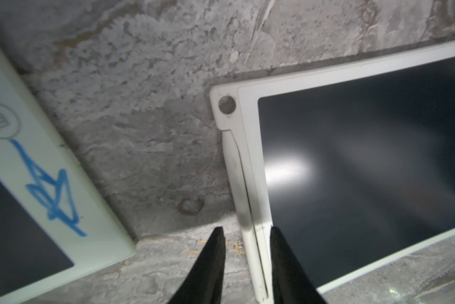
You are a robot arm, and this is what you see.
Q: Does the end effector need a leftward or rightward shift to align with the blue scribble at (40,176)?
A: Left
